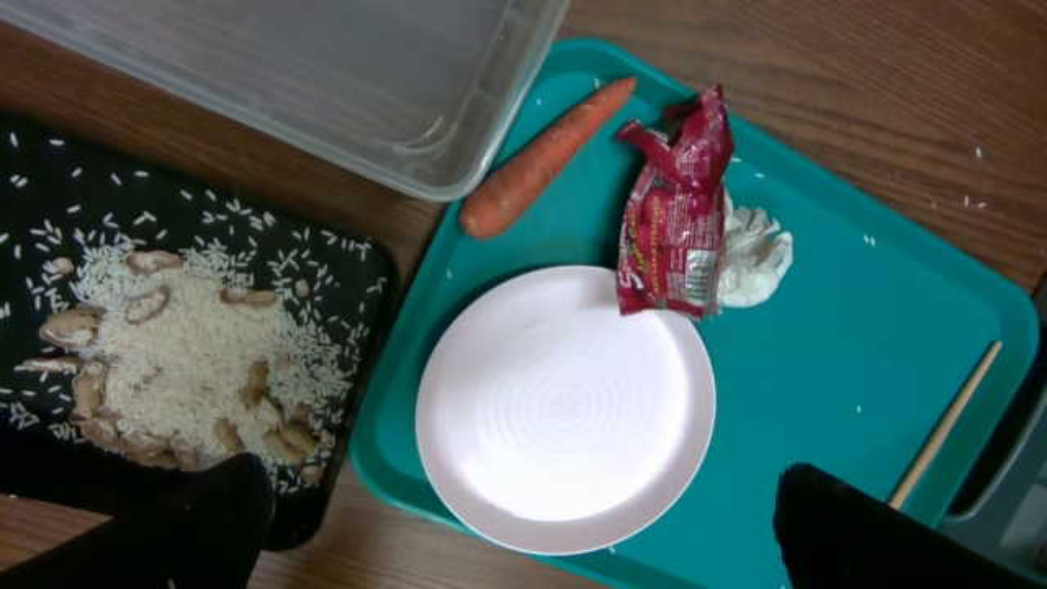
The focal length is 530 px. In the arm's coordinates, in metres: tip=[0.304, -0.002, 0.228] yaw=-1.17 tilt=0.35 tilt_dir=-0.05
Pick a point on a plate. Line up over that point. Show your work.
Plate: at (565, 414)
Where the gripper would land: (464, 296)
Offset right in the picture ≈ 0.063 m
Offset up in the picture ≈ -0.077 m
Picture right, in the arm's axes = (cos(yaw), sin(yaw)) = (cos(-1.17), sin(-1.17)) = (0.390, -0.921)
Picture up, in the arm's axes = (-sin(yaw), cos(yaw)) = (0.921, 0.390)
Move = offset right * picture right + offset up * picture up = 0.063 * (0.390, -0.921) + (-0.077) * (0.921, 0.390) = (-0.046, -0.088) m
New position = tip + move = (0.304, -0.002) + (-0.046, -0.088) = (0.258, -0.090) m
Length of the move = sqrt((-0.046)^2 + (-0.088)^2) = 0.099 m
Lined up to begin with (within 0.02 m)? 0.099 >= 0.02, so no
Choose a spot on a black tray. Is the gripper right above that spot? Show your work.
Black tray: at (59, 472)
Where the gripper would land: (464, 296)
Offset right in the picture ≈ -0.227 m
Offset up in the picture ≈ -0.095 m
Picture right, in the arm's axes = (cos(yaw), sin(yaw)) = (cos(-1.17), sin(-1.17)) = (0.390, -0.921)
Picture up, in the arm's axes = (-sin(yaw), cos(yaw)) = (0.921, 0.390)
Move = offset right * picture right + offset up * picture up = -0.227 * (0.390, -0.921) + (-0.095) * (0.921, 0.390) = (-0.176, 0.172) m
New position = tip + move = (0.304, -0.002) + (-0.176, 0.172) = (0.128, 0.170) m
Length of the move = sqrt((-0.176)^2 + 0.172^2) = 0.246 m
Lined up (within 0.02 m)? 0.246 >= 0.02, so no
